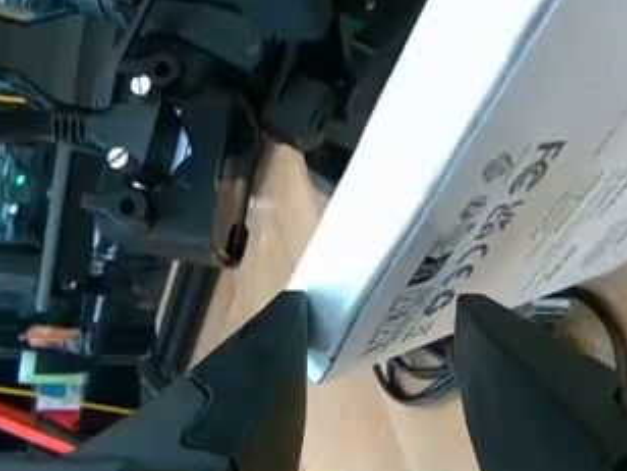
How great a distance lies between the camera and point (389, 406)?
28.4cm

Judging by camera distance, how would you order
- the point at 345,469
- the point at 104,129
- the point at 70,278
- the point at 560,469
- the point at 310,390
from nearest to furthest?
the point at 560,469 < the point at 104,129 < the point at 345,469 < the point at 310,390 < the point at 70,278

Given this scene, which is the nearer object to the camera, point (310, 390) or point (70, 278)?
point (310, 390)

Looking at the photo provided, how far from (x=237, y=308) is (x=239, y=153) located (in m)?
0.342

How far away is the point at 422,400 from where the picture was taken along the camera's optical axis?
0.255 metres

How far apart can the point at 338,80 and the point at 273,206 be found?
278 millimetres

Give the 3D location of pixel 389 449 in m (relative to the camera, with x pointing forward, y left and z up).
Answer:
(0.280, -0.032, -0.089)

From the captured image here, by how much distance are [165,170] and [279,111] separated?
40mm

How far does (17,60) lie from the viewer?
17.10 inches

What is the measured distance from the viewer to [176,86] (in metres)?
0.174

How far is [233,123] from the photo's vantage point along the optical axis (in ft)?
0.590

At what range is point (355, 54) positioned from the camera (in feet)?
0.557

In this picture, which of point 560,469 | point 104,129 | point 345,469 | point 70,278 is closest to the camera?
point 560,469

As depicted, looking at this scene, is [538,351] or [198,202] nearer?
[538,351]

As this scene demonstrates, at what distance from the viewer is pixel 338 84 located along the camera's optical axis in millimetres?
186

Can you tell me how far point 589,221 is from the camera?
134mm

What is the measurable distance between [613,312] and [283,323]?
0.124m

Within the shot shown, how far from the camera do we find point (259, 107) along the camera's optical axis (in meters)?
0.191

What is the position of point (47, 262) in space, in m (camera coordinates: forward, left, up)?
(0.964, 0.388, -0.038)

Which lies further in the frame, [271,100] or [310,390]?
[310,390]

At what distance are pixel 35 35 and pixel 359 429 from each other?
0.332 metres

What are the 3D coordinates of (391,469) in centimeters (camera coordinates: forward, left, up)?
(27.6, -3.2, -9.7)

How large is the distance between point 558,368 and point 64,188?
0.914m
